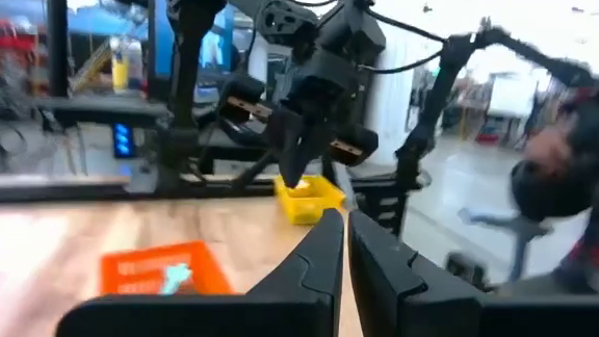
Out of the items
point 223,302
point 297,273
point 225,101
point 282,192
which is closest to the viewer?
point 223,302

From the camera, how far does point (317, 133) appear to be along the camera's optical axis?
1.246ft

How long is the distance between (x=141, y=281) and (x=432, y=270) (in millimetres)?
408

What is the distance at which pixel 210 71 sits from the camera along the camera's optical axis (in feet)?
3.540

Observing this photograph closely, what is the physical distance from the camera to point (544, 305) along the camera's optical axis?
0.034 metres

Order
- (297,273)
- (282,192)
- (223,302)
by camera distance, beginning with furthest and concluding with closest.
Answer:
(282,192) → (297,273) → (223,302)

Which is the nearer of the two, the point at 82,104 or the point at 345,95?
the point at 345,95

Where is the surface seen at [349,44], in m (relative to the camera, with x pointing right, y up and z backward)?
(0.059, 0.144, -0.387)

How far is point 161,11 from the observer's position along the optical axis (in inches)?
31.00

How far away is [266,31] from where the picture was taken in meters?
0.412

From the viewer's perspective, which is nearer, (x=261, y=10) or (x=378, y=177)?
(x=261, y=10)

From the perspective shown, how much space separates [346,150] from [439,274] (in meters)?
0.348

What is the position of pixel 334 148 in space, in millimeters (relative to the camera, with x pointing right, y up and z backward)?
(43, 25, -408)

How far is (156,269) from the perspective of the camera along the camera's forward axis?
0.403 metres

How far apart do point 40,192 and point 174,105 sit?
0.285 metres

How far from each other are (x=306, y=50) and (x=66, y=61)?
0.827m

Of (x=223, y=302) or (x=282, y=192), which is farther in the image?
(x=282, y=192)

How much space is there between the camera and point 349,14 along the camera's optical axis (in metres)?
0.379

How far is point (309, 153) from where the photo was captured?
384 millimetres

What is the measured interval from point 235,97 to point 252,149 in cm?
49.4

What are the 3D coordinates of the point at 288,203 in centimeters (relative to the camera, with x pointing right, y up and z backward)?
(-1.9, -6.4, -62.9)

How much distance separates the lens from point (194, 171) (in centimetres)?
70.5

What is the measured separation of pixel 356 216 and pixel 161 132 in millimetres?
631
